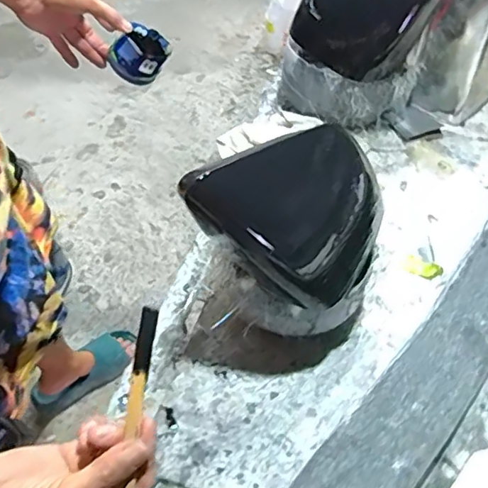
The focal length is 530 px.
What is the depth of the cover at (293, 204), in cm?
49.0
